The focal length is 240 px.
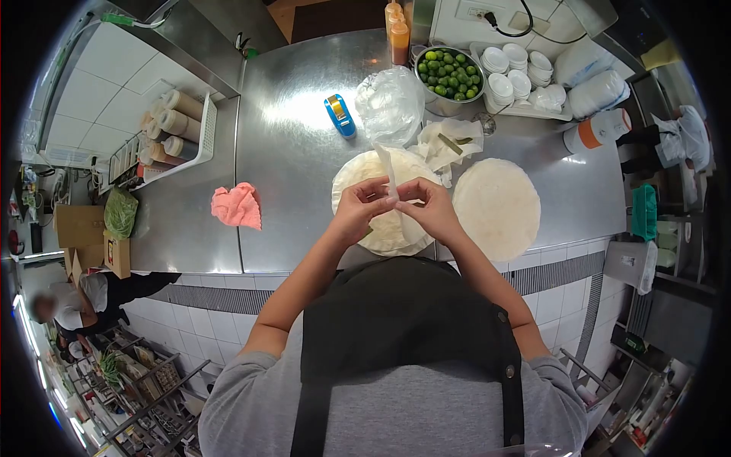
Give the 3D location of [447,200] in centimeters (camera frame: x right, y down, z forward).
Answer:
(13.9, -4.9, 37.8)

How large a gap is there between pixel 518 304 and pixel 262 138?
2.448 ft

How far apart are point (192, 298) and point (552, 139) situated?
8.638 ft

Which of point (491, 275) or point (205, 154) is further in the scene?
point (205, 154)

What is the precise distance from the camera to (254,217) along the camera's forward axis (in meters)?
0.611

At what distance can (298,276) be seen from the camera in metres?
0.389

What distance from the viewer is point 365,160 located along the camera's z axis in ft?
1.849

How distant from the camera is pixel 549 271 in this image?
1.662m

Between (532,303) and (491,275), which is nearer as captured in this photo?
(491,275)

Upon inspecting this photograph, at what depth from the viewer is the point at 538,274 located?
5.326 feet

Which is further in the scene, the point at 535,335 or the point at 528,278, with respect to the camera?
the point at 528,278

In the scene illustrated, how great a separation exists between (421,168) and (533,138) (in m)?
0.382

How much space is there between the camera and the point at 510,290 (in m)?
0.343

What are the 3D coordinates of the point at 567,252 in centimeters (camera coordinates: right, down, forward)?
(161.1, 18.3, 135.1)

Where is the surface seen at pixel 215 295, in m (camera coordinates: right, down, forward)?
(-1.267, 0.558, 1.628)

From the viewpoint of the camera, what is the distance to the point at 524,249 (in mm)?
514

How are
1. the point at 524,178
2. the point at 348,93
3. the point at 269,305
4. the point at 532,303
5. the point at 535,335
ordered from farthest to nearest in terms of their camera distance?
the point at 532,303 → the point at 348,93 → the point at 524,178 → the point at 269,305 → the point at 535,335

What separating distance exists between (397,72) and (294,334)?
0.603 metres

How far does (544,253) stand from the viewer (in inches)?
52.87

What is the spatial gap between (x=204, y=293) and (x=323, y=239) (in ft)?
6.278

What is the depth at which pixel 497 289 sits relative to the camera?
333 mm

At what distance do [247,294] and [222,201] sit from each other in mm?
1273

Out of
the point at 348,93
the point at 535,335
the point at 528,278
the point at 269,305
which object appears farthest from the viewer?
the point at 528,278
